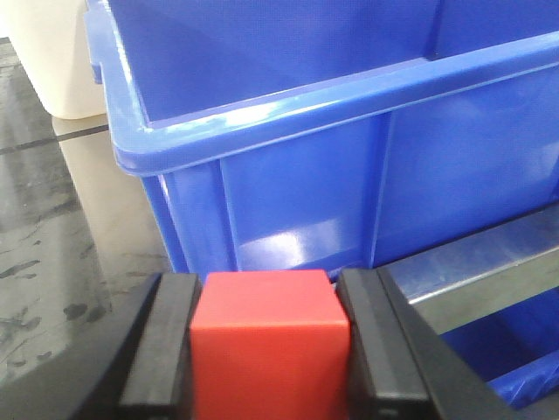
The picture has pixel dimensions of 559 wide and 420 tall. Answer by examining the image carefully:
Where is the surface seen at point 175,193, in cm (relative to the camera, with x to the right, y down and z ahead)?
(-5.0, 0.1, 23.3)

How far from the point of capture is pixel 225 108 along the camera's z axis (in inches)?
21.41

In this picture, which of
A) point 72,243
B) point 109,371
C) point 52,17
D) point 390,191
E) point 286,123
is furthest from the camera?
point 52,17

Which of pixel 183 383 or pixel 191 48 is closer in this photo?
pixel 183 383

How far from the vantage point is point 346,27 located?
557 mm

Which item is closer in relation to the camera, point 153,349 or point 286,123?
point 153,349

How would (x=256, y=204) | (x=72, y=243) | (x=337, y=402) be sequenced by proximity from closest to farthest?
(x=337, y=402)
(x=256, y=204)
(x=72, y=243)

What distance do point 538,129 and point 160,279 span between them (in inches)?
11.98

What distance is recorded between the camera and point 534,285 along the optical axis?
33.6 cm

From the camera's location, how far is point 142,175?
20.0 cm

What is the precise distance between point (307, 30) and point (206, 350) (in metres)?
0.51

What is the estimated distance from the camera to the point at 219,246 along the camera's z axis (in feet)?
0.87

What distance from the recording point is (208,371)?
0.296ft

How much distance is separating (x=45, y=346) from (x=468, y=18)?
0.58 meters

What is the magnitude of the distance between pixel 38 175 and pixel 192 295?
1.466 ft

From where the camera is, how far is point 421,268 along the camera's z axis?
0.32m

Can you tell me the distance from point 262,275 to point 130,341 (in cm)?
3.9

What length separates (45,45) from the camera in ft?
1.60

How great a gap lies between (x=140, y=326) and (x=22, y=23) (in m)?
0.50

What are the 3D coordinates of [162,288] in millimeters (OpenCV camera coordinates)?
(-25, 22, 101)

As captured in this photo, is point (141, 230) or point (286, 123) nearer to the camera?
point (286, 123)

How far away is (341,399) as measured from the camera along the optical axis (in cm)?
9.4

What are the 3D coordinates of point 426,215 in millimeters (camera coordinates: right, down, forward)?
(117, 18, 319)
